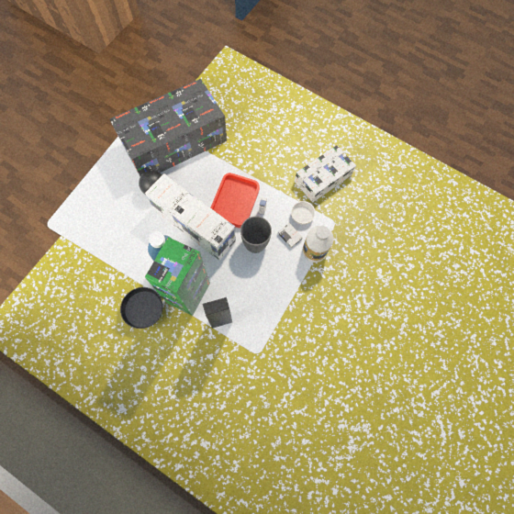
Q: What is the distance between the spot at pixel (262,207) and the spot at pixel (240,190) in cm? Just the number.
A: 9.3
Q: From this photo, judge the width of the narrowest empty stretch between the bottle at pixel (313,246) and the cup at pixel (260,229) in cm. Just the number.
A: 8.0
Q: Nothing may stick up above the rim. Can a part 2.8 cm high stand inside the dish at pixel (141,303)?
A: Nope
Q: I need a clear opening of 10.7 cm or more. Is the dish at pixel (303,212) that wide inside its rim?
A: Nope
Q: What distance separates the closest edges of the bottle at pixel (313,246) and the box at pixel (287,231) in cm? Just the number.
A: 1.1
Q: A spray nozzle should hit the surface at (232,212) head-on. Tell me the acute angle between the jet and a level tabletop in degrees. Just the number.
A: 90
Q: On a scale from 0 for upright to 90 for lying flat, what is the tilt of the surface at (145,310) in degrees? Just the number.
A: 90
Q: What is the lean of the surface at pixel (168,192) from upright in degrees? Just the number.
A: 90
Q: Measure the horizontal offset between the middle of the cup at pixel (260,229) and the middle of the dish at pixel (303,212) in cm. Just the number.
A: 14.0
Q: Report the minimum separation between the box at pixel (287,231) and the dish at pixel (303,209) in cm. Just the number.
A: 1.3
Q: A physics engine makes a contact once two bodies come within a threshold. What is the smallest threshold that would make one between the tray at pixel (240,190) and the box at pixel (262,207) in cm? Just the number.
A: 1.7
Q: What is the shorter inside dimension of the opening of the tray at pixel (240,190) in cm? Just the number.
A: 8.6
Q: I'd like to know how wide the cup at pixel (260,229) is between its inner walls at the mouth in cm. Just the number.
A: 6.8
